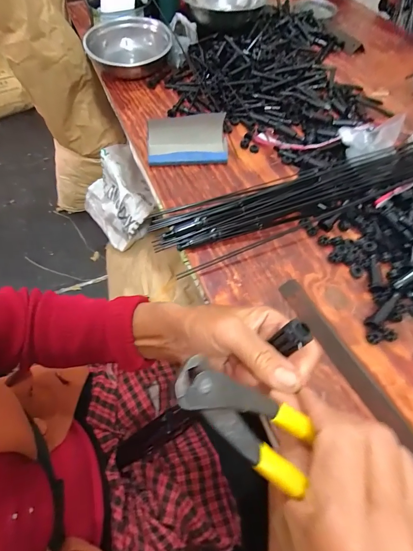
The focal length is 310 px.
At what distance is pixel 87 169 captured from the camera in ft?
4.18

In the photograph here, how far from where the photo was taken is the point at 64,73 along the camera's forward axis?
948 millimetres

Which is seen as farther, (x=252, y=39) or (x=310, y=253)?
(x=252, y=39)

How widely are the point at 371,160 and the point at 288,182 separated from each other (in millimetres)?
153

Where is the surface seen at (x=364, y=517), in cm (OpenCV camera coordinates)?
(7.0, 10.9, 15.9)

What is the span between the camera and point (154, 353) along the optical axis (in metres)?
0.30

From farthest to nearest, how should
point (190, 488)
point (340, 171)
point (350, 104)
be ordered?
point (350, 104) → point (340, 171) → point (190, 488)

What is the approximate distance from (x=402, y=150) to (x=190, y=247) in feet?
1.37

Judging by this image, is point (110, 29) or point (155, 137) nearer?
point (155, 137)

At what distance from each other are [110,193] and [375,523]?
1.01 metres

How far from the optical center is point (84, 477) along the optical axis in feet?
1.37

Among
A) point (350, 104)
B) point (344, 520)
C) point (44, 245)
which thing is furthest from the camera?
point (44, 245)

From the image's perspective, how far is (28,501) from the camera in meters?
0.25

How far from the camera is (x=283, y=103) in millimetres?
708

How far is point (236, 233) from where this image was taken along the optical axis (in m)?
0.54

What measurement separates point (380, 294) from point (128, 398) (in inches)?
16.88

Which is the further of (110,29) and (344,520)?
(110,29)

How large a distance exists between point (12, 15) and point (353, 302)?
116.3cm

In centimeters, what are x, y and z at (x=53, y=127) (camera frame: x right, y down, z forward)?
(-57.6, -55.7, 106.8)

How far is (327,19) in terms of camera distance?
37.02 inches

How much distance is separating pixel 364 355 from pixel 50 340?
41.1 centimetres

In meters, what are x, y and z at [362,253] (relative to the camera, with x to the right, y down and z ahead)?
(0.244, -0.040, 0.539)

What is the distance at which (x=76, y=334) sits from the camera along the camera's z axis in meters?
0.32
